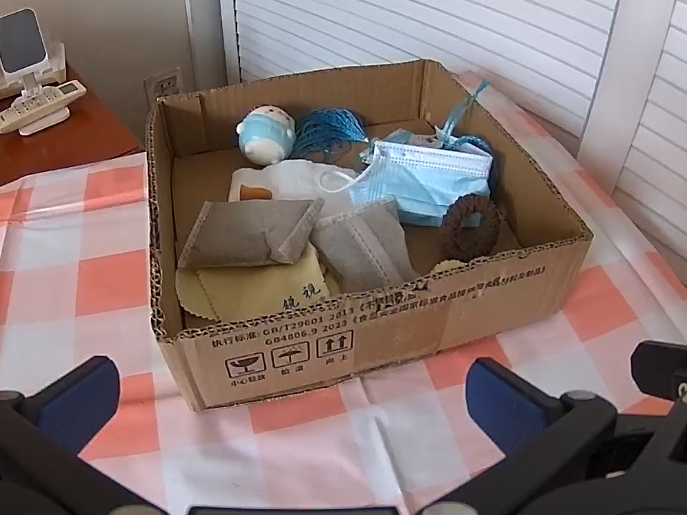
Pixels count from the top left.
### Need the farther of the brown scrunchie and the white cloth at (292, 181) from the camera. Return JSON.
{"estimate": "white cloth"}

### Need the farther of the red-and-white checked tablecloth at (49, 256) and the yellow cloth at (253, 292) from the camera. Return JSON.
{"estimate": "red-and-white checked tablecloth"}

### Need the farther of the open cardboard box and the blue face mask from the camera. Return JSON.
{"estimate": "blue face mask"}

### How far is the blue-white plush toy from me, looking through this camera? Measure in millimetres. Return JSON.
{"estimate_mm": 416}

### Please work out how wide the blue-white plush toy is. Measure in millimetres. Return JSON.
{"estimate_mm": 46}

